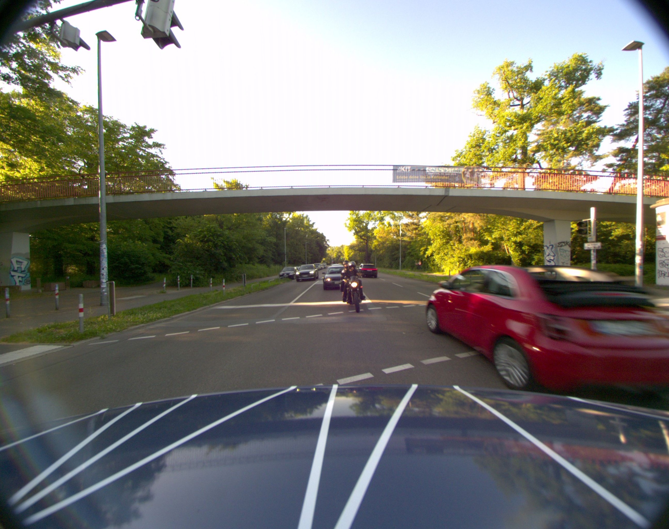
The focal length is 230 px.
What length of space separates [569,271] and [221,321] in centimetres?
2329

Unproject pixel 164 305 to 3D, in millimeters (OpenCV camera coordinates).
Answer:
(-7326, 1659, 10058)

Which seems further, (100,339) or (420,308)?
(420,308)

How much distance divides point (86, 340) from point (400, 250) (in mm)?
46948

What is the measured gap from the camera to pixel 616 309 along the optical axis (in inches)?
72.6

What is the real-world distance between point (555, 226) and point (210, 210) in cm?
2149

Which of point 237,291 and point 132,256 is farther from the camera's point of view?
point 132,256

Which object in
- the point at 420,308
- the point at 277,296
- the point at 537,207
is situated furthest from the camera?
the point at 537,207

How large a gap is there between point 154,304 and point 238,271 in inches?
470

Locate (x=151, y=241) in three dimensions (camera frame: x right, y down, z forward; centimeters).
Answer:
(-2266, -312, 2887)

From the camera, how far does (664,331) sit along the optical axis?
1.54m

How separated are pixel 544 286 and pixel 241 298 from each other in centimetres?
1234

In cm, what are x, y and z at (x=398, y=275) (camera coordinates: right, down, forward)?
(774, 106, 2919)

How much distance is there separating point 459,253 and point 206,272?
82.0 feet

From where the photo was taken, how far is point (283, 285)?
64.5 feet

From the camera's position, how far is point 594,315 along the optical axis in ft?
6.66

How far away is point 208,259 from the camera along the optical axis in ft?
62.5

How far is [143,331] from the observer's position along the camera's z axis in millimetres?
6608

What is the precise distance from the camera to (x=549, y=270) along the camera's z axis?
15.3 metres

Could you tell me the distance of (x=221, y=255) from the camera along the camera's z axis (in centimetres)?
2006

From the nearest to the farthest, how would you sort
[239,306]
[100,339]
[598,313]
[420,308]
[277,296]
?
[598,313]
[100,339]
[420,308]
[239,306]
[277,296]

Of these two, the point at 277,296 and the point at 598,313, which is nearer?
the point at 598,313

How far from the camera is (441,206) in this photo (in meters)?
14.2
